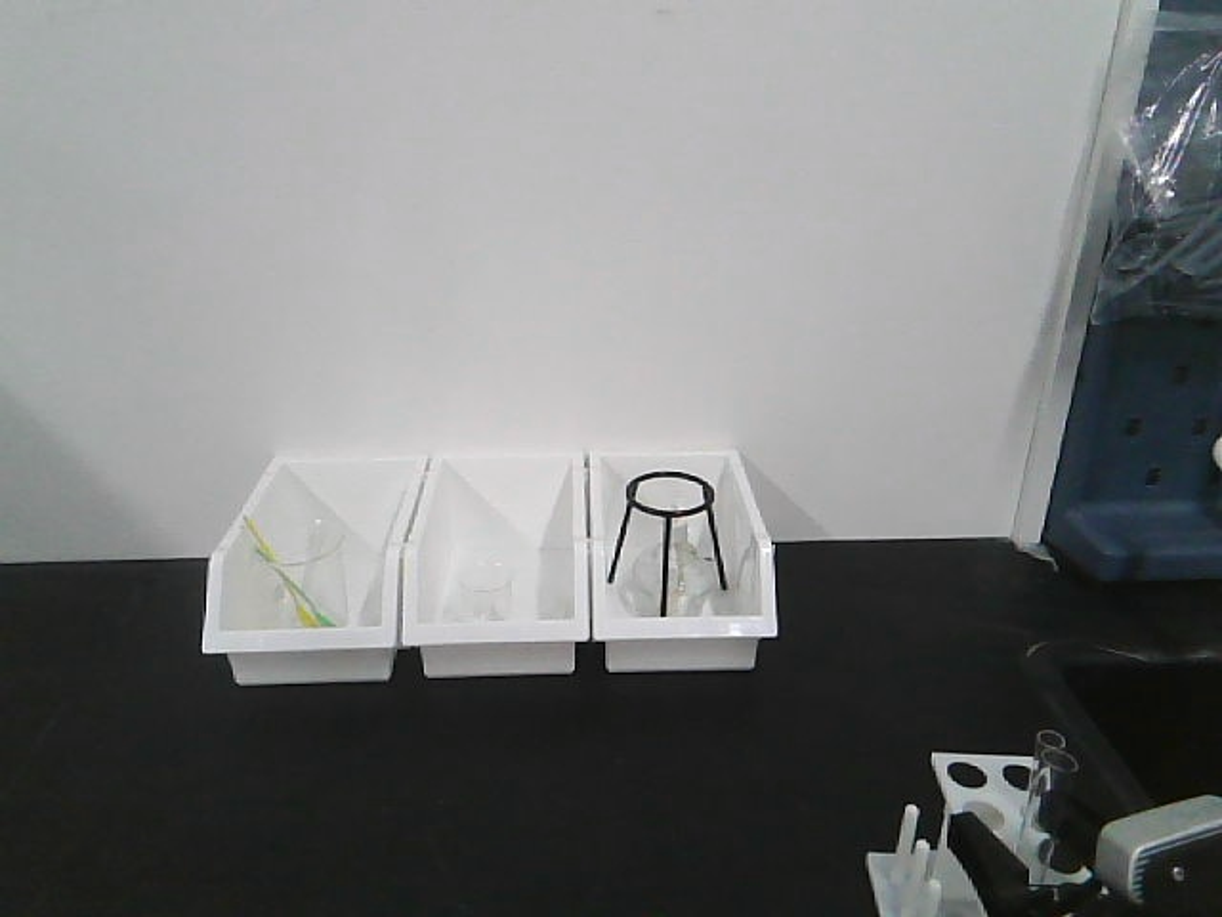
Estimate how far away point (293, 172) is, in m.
0.845
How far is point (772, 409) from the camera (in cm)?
95.0
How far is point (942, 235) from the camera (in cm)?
89.4
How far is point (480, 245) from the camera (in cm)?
87.3
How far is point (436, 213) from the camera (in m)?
0.857
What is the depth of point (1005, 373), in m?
0.956
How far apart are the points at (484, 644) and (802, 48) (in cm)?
58.3
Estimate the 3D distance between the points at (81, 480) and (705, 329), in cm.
64.6
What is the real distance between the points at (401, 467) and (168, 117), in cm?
37.3
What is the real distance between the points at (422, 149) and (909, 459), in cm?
57.2
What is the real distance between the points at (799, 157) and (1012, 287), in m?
0.255
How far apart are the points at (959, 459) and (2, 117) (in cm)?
95.1
